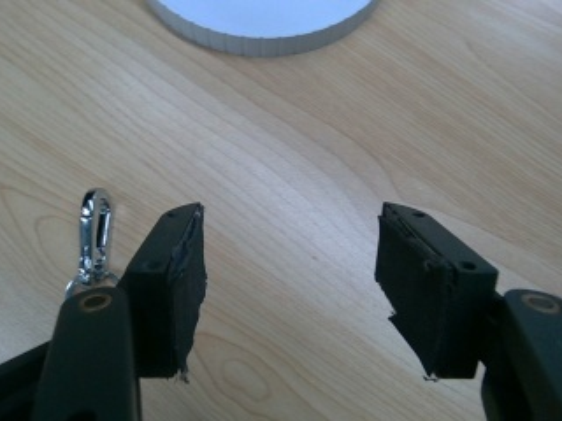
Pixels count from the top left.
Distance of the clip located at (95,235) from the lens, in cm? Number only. 17.5
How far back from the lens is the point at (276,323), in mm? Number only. 183
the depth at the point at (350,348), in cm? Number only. 18.2
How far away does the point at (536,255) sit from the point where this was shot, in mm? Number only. 201
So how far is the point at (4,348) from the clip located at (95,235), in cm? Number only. 6.8
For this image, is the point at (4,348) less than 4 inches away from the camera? no
